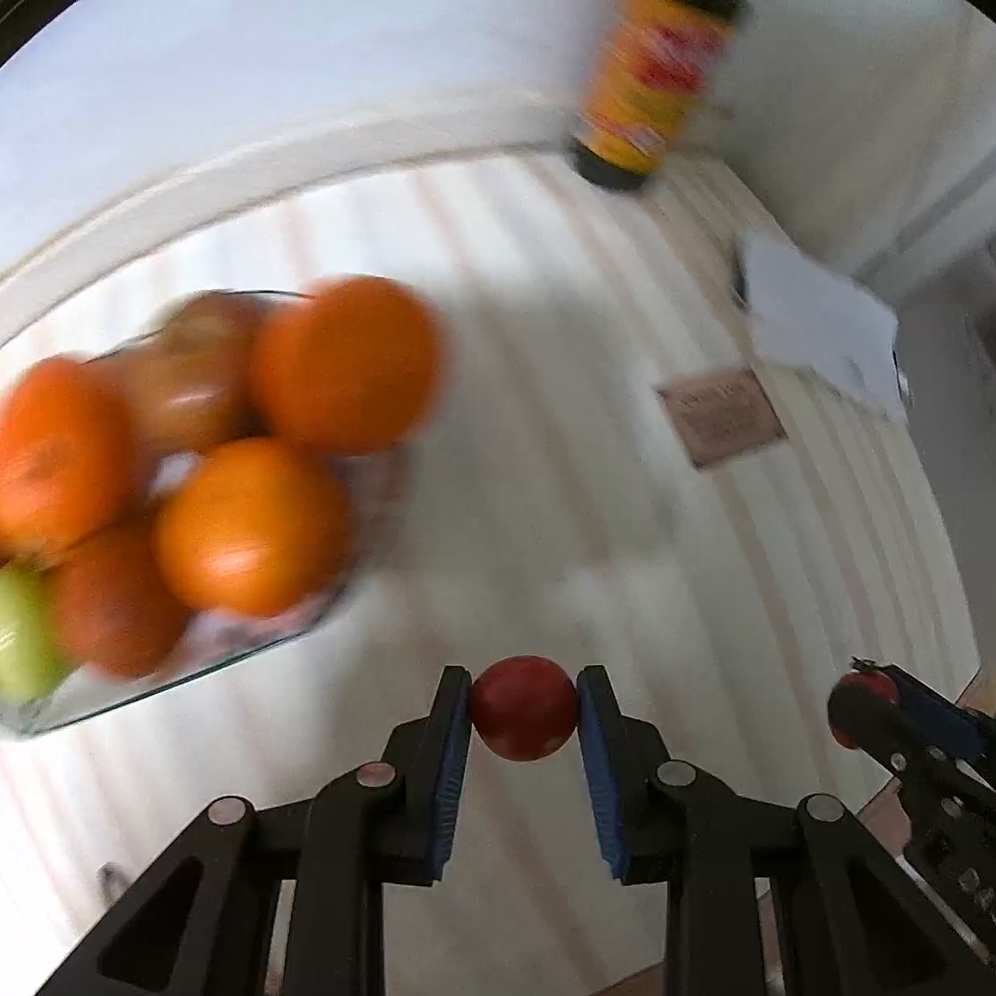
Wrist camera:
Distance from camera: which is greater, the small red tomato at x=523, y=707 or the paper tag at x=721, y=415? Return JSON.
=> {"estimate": "paper tag"}
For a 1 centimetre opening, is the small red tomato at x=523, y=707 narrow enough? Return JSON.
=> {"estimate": false}
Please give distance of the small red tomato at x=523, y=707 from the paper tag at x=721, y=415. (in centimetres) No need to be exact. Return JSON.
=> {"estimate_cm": 21}
